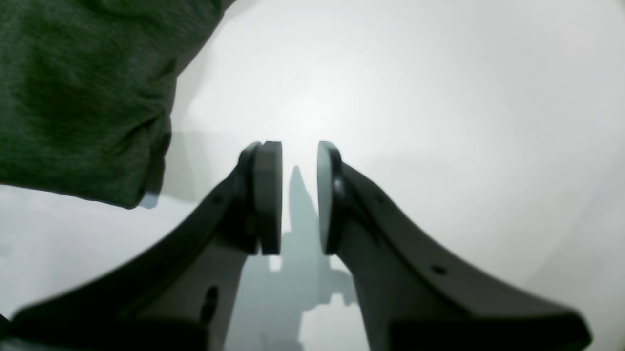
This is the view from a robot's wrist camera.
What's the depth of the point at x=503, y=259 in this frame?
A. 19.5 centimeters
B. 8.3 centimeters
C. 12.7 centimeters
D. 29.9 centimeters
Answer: A. 19.5 centimeters
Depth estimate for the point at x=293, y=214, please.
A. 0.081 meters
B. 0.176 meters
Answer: B. 0.176 meters
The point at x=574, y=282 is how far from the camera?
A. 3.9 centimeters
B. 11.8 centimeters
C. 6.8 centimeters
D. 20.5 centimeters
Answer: D. 20.5 centimeters
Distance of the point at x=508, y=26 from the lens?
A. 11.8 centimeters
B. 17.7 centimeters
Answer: B. 17.7 centimeters
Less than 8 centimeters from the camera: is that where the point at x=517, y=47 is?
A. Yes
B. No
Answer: B. No
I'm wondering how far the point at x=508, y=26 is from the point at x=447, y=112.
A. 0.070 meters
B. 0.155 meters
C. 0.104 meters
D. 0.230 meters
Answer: A. 0.070 meters
